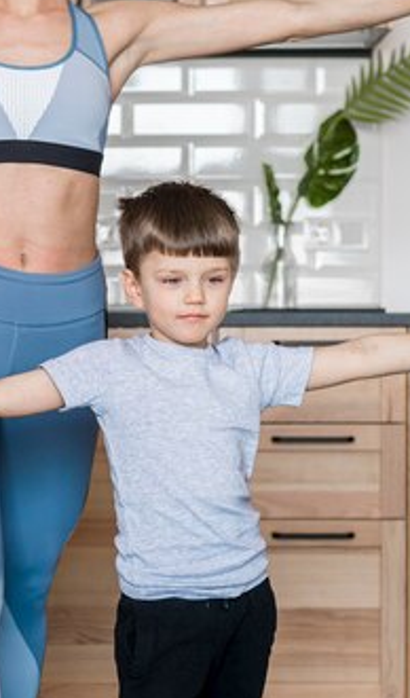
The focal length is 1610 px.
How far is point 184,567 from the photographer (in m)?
1.97

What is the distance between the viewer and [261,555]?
2059 millimetres

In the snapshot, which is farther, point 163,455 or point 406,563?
point 406,563

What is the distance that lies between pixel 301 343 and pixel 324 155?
65 cm

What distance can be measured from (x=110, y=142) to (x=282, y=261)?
0.51 meters

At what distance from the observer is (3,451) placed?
7.92 feet

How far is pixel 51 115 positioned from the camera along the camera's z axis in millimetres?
2297

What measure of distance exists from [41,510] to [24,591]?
0.14m

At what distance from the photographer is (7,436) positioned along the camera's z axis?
7.90ft

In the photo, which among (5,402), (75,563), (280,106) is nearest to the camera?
(5,402)

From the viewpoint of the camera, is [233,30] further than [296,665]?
No

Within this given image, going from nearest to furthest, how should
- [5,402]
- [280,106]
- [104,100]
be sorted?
[5,402] → [104,100] → [280,106]

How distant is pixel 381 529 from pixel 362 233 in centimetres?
87

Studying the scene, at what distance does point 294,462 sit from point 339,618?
13.4 inches

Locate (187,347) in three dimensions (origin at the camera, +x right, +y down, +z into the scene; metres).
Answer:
(-0.02, 0.00, 2.04)

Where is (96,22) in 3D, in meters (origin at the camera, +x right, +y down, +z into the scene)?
(-0.16, -0.48, 2.38)

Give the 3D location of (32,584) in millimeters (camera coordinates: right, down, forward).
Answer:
(-268, 367, 2479)

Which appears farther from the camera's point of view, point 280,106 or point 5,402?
point 280,106

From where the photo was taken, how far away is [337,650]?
3.34 m

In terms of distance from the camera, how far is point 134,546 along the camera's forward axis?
6.56ft

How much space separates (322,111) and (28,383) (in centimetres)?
210

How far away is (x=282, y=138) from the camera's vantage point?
3.96 m

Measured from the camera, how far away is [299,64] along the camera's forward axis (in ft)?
13.0
